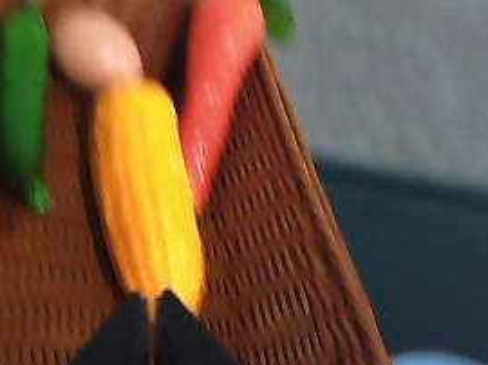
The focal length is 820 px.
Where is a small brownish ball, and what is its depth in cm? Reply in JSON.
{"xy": [94, 44], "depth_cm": 44.7}
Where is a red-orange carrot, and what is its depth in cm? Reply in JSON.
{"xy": [214, 85], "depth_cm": 45.2}
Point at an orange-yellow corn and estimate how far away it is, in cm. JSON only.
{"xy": [147, 190], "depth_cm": 37.5}
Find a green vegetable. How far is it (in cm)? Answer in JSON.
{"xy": [18, 100], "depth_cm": 40.5}
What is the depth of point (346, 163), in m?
0.547
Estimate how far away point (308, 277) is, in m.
0.388
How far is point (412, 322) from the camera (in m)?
0.470
